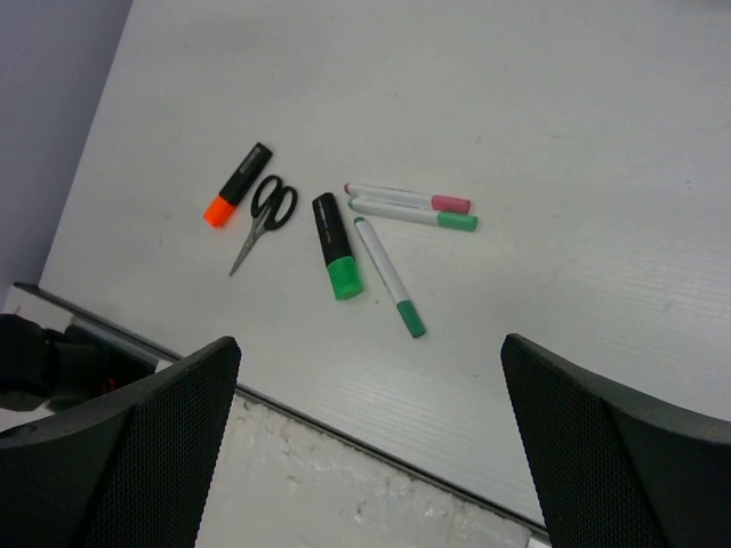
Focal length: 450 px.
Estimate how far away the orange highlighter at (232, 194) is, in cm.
49.2
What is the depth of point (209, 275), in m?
0.499
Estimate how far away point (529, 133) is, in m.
0.353
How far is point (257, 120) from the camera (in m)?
0.511
